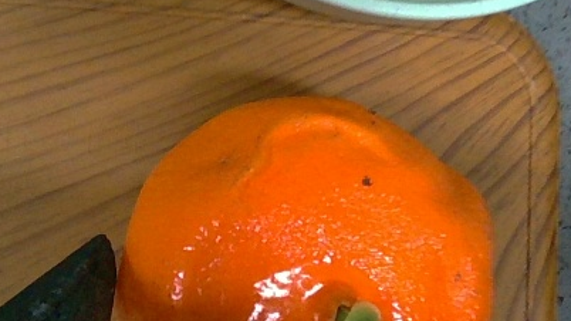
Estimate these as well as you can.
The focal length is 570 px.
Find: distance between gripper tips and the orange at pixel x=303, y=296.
around 0.7 inches
